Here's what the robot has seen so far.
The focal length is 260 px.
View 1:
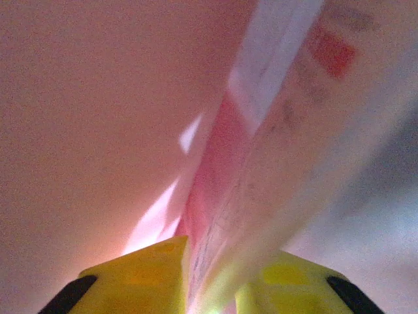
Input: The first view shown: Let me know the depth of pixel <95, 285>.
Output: 6.0 centimeters.
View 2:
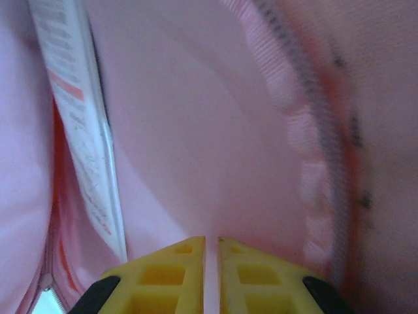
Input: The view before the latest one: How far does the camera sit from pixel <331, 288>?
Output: Close to 5.9 centimeters.
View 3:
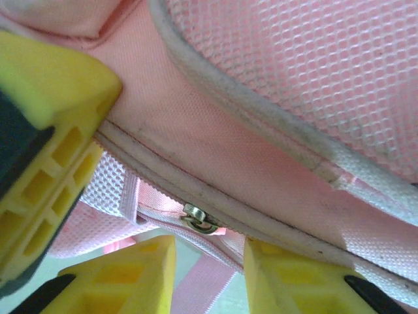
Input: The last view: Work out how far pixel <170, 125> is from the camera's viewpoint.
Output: It's roughly 7.6 centimeters from the lens.
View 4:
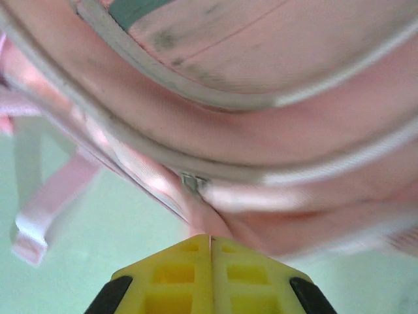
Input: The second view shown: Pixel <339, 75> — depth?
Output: Depth: 6.9 centimeters.
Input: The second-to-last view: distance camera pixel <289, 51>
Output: It's about 6.7 centimeters away.
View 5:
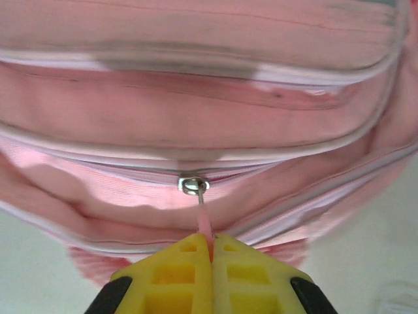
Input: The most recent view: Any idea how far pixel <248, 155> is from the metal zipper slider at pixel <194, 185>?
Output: Roughly 3.0 centimeters in a straight line.
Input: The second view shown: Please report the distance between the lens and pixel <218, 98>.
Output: About 9.5 centimeters from the camera.
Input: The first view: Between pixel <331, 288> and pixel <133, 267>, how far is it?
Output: I'd say 5.1 centimeters.
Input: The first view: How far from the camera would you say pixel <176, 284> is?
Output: Close to 6.5 centimeters.
